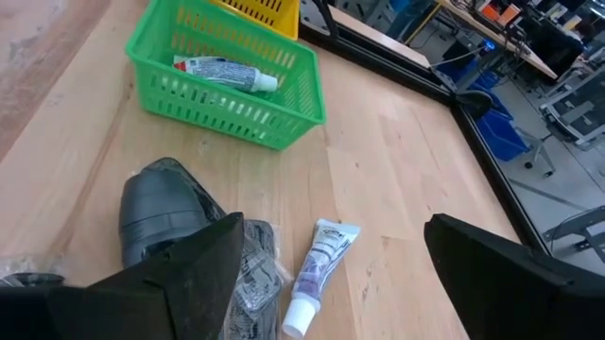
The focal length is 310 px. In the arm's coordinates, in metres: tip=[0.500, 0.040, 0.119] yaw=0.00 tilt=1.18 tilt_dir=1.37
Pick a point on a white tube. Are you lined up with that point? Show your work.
White tube: pixel (318, 265)
Where the gripper would land, going straight down: (236, 327)
Offset right in the image ≈ 0.045 m
Offset up in the image ≈ 0.041 m
Image right, in the arm's axes = (cos(yaw), sin(yaw)) = (cos(0.00), sin(0.00)) = (1.000, 0.000)
Image up, in the arm's axes = (-sin(yaw), cos(yaw)) = (0.000, 1.000)
Move = offset right · image right + offset up · image up = 0.045 · (1.000, 0.000) + 0.041 · (0.000, 1.000) = (0.045, 0.041) m
Target = tip + move = (0.500, 0.040) + (0.045, 0.041) = (0.545, 0.081) m
Length of the move = √(0.045² + 0.041²) = 0.061 m
Lined up (within 0.02 m)? 0.061 ≥ 0.02, so no
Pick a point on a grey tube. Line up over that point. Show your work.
Grey tube: pixel (161, 203)
Where the gripper would land, going straight down: (236, 327)
Offset right in the image ≈ -0.061 m
Offset up in the image ≈ 0.041 m
Image right, in the arm's axes = (cos(yaw), sin(yaw)) = (cos(0.00), sin(0.00)) = (1.000, 0.000)
Image up, in the arm's axes = (-sin(yaw), cos(yaw)) = (0.000, 1.000)
Move = offset right · image right + offset up · image up = -0.061 · (1.000, 0.000) + 0.041 · (0.000, 1.000) = (-0.061, 0.041) m
Target = tip + move = (0.500, 0.040) + (-0.061, 0.041) = (0.439, 0.081) m
Length of the move = √((-0.061)² + 0.041²) = 0.073 m
Lined up to begin with (within 0.02 m)? 0.073 ≥ 0.02, so no
